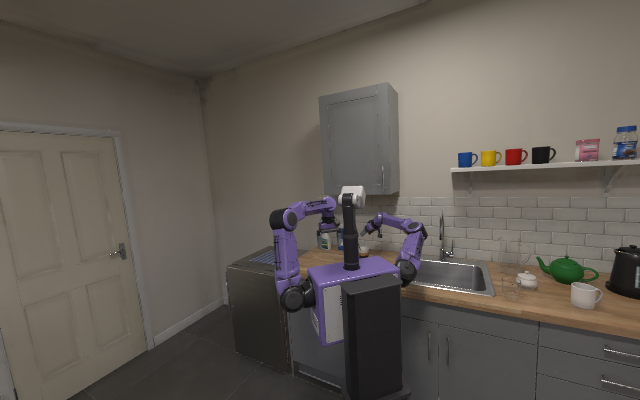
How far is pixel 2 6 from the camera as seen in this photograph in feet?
4.89

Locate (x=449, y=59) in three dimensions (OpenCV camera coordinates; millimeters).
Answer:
(872, -946, 1678)

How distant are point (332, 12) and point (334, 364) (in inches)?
97.62

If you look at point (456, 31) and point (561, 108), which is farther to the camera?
point (456, 31)

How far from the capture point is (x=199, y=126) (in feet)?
9.36

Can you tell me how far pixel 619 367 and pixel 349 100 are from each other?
6.135 ft

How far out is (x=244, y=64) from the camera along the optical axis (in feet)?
8.18

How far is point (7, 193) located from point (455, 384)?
3.02 meters

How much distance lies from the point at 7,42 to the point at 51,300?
5.823 feet

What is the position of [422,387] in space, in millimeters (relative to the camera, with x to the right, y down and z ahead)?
(610, 1115, 1482)

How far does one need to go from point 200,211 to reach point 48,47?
173.4 cm

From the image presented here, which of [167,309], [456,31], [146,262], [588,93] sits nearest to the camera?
[588,93]

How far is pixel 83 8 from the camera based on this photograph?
1.55 metres

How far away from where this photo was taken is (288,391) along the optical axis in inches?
72.73

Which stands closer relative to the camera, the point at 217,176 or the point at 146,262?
the point at 146,262

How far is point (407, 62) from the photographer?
5.905 feet

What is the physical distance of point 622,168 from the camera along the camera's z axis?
127.3 centimetres

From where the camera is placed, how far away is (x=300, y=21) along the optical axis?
1830mm

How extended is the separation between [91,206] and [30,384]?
1268 millimetres

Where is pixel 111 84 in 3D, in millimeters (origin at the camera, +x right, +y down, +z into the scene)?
(-1775, -983, 2121)

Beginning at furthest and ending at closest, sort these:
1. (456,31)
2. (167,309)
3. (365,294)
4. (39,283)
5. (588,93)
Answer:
(167,309) → (39,283) → (456,31) → (588,93) → (365,294)

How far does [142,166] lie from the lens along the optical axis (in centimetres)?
233.5

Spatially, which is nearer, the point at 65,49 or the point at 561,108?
the point at 561,108
